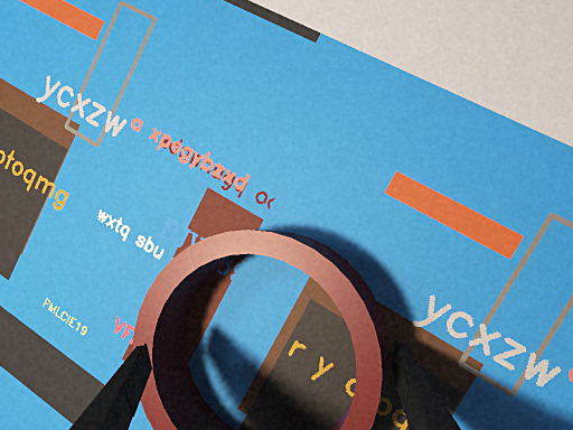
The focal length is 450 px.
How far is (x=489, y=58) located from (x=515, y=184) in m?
0.045

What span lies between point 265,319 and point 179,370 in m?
0.041

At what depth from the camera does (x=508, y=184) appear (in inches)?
6.08

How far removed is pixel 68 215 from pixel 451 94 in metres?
0.171

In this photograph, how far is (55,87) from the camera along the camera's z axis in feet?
0.704

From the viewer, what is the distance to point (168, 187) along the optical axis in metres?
0.195

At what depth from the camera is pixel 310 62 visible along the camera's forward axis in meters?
0.178

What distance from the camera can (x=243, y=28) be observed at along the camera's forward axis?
187mm

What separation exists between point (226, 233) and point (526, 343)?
0.111m

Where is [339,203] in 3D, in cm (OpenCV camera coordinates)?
(2.0, -0.4, 17.2)

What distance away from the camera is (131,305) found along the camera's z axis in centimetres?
19.8

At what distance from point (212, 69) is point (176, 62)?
0.017m

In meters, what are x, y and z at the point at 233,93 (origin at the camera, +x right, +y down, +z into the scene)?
(-0.022, -0.049, 0.187)

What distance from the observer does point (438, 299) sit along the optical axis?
160 mm

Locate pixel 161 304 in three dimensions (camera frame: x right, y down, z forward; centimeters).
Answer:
(-4.6, 3.3, 16.6)

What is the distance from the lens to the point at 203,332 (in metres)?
0.187

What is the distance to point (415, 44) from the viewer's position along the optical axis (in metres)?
0.166
